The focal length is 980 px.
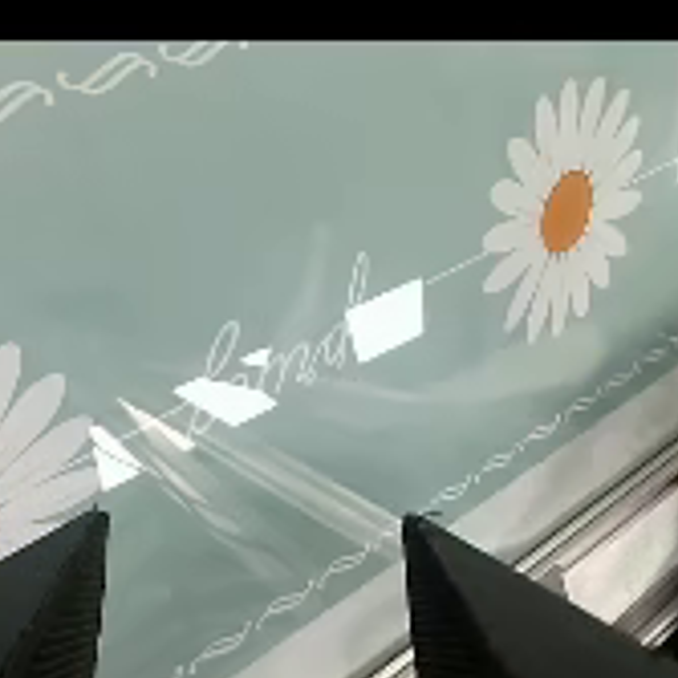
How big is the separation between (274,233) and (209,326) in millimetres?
41

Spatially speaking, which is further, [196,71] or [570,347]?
[570,347]

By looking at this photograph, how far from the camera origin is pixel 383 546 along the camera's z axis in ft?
1.451

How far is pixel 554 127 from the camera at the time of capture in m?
0.443

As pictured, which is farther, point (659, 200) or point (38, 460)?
point (659, 200)

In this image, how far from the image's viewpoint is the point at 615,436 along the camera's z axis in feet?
1.845

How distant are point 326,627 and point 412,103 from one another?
0.743 ft

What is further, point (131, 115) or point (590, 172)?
point (590, 172)

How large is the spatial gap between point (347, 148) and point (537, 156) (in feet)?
0.383

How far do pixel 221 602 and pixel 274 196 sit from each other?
16.0 centimetres

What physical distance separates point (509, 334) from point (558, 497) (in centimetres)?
12.3

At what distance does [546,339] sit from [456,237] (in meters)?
0.095

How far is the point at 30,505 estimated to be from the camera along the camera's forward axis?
30.5cm

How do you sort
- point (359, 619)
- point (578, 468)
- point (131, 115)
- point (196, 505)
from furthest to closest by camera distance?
point (578, 468) > point (359, 619) > point (196, 505) > point (131, 115)

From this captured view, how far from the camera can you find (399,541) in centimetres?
44.9

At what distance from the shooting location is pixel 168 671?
0.368 m

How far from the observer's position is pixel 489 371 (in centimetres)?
46.0

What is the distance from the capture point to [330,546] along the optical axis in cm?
41.6

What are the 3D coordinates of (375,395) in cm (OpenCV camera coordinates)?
(1.5, 2.4, 40.9)

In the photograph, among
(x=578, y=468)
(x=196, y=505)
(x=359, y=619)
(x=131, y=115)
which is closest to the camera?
(x=131, y=115)

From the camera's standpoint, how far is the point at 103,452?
32.0 cm

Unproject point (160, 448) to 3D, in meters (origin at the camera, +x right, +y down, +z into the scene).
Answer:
(-0.062, 0.038, 0.337)

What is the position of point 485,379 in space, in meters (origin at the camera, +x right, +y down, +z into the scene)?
(0.068, 0.019, 0.459)
